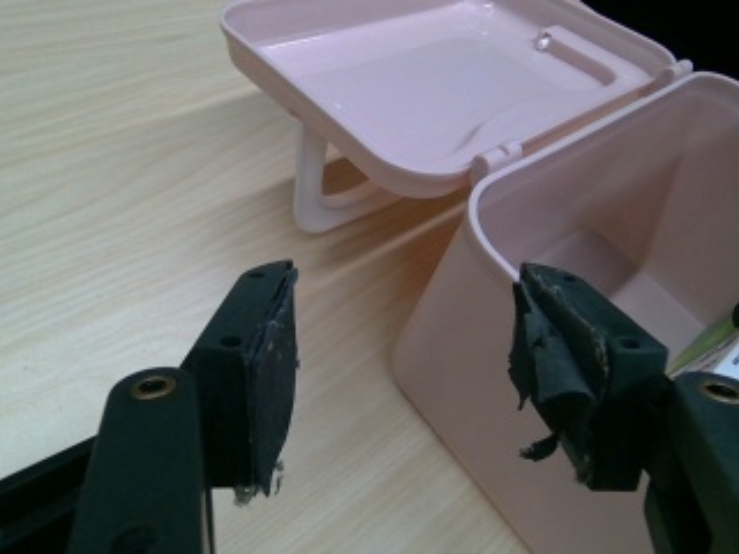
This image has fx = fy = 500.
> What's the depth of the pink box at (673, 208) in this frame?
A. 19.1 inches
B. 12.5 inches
B. 12.5 inches
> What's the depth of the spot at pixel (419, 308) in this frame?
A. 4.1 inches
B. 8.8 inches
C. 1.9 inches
B. 8.8 inches
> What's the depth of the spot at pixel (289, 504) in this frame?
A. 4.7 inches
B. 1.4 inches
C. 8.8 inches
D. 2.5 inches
C. 8.8 inches
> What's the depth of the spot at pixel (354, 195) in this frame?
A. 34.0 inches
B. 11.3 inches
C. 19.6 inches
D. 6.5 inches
B. 11.3 inches
